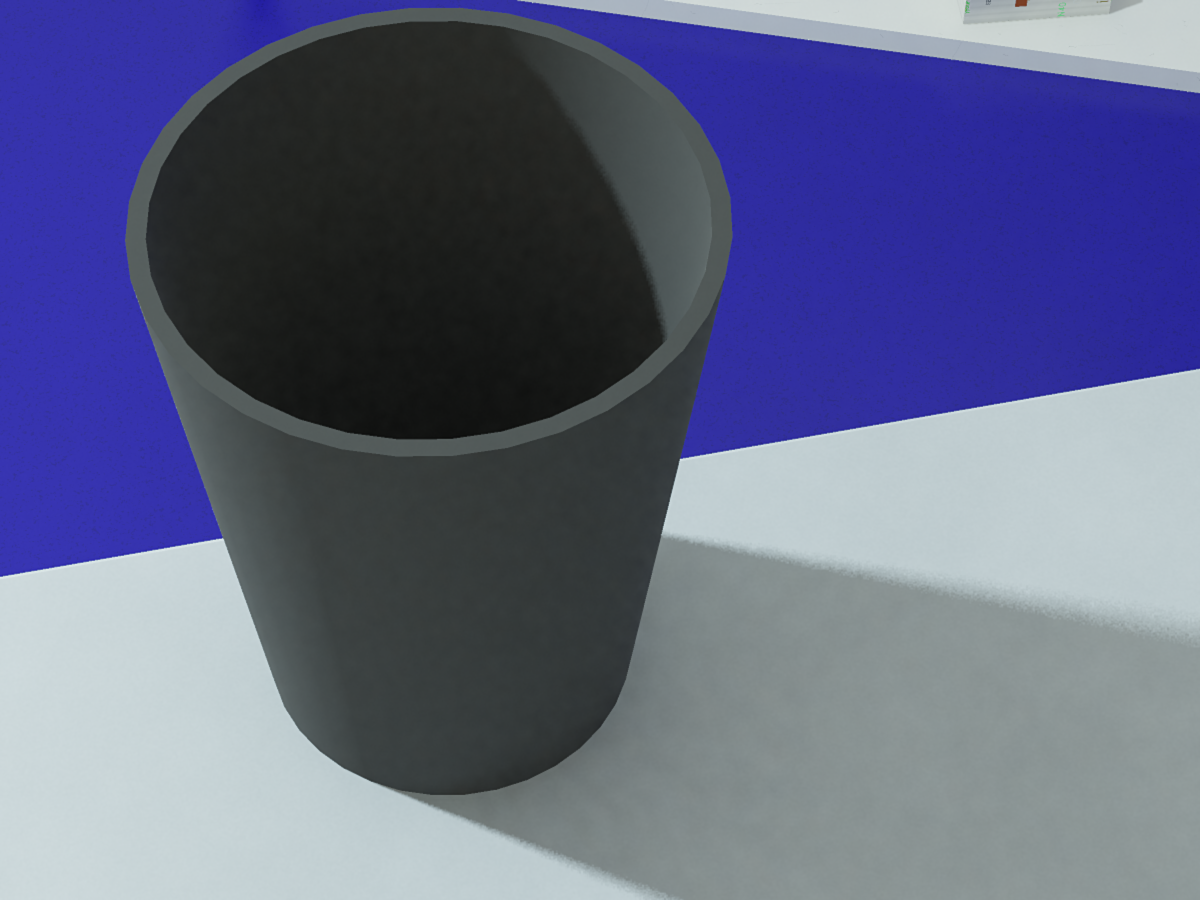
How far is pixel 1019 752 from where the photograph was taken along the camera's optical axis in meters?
0.549

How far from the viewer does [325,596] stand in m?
0.491

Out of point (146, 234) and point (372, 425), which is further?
point (372, 425)

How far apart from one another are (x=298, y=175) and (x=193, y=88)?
119.1 centimetres

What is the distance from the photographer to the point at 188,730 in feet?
1.806

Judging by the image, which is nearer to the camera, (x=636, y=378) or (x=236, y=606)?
(x=636, y=378)

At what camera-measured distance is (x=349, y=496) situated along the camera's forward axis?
1.512 feet

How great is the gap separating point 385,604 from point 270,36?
1.254m

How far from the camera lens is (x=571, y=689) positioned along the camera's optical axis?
1.723ft

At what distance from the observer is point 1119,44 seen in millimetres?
1690

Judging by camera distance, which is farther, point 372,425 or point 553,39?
point 372,425

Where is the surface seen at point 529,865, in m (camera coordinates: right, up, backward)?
(-0.012, -0.069, -0.534)

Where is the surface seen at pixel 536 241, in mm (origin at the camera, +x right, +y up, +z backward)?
(-10, 34, -530)

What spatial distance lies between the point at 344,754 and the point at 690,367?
10.8cm

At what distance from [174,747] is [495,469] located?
0.393 feet

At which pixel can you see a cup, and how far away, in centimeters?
(436, 308), 54.4 centimeters

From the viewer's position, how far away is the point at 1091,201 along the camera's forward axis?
1640mm

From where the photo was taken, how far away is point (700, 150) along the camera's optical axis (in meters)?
0.486
